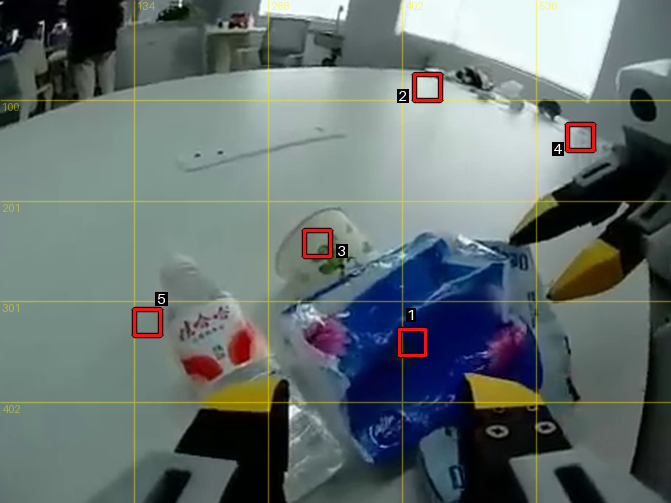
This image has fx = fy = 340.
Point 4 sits 111.4 centimetres from the camera.
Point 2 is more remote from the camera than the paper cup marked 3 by 87.9 centimetres.
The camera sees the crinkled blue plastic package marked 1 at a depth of 17.8 centimetres.
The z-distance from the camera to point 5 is 22.6 centimetres.
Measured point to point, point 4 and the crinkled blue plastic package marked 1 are 148.5 centimetres apart.
